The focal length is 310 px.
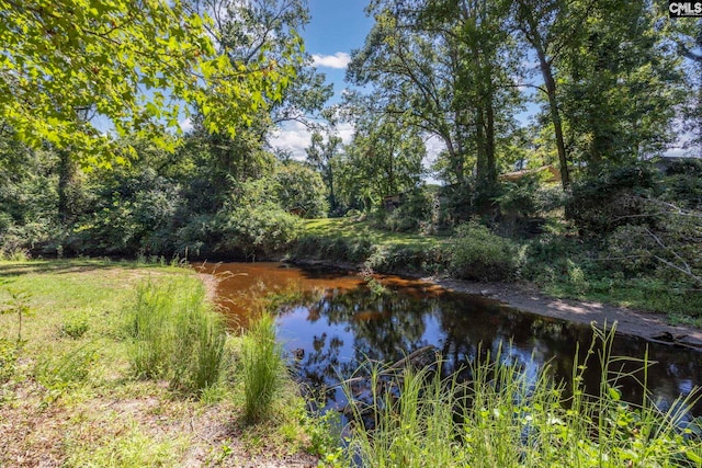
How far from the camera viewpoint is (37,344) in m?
3.62

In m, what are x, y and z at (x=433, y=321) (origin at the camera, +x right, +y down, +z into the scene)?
(1.89, 2.00, 6.96)

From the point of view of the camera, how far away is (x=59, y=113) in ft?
9.03

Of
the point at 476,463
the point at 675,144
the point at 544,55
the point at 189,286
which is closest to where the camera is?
the point at 476,463

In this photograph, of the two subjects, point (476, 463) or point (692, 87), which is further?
point (692, 87)

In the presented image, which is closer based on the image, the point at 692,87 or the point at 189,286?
the point at 189,286

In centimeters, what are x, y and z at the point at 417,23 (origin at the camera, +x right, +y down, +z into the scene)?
(301, -957, 1388)

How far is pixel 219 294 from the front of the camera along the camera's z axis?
28.5 feet

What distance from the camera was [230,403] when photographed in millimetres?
3018

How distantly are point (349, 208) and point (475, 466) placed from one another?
34088mm

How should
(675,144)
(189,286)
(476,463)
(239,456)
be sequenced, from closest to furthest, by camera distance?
(476,463), (239,456), (189,286), (675,144)

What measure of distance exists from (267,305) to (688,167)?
1381cm

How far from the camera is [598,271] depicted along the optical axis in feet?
28.0

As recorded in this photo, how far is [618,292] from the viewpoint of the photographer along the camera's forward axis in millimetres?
7492

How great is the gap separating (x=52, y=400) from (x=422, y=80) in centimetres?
1830

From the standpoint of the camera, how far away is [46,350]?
11.4 ft

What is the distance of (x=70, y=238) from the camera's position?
50.7ft

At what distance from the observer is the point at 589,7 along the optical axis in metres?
10.3

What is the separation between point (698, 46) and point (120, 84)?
20051mm

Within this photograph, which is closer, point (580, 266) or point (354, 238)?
point (580, 266)

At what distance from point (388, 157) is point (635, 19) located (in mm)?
11918

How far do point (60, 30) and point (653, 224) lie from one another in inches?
469

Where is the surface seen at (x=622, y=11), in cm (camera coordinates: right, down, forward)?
(894, -733, 1005)
